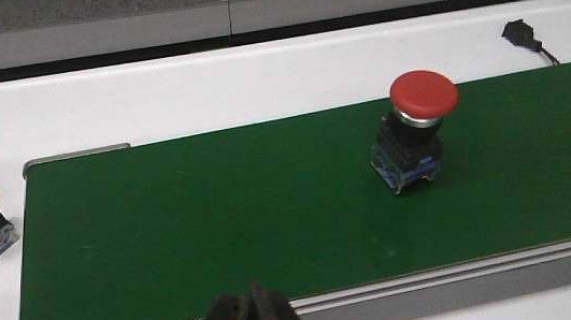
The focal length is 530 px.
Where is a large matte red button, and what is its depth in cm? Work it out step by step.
Position in the image: (423, 93)
Edge pixels: (390, 94), (458, 94)
Size in the image = 458 - 390 = 68 px
Actual size ~ 3.7 cm
Depth = focal length * actual size / size in the image = 530 * 3.7 / 68 = 28.8 cm
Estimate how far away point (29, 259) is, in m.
0.339
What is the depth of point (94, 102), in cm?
51.9
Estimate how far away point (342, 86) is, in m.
0.519
